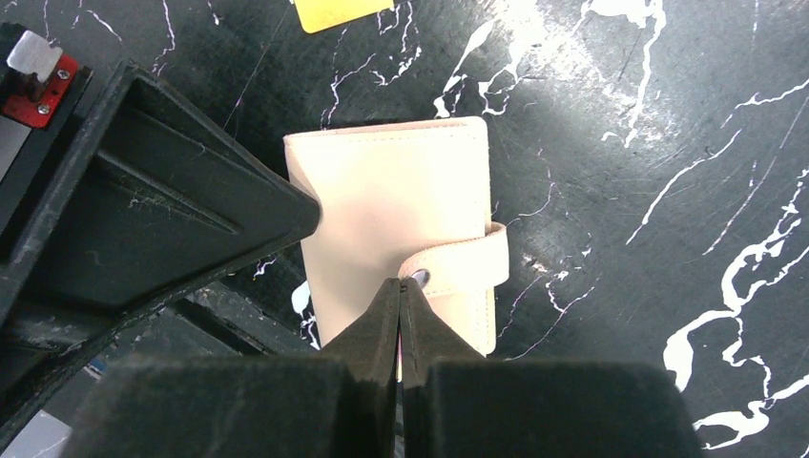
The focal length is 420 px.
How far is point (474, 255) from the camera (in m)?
0.157
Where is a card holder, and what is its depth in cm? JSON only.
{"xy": [394, 176], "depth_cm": 15.4}
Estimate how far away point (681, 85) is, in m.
0.143
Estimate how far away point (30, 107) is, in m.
0.092
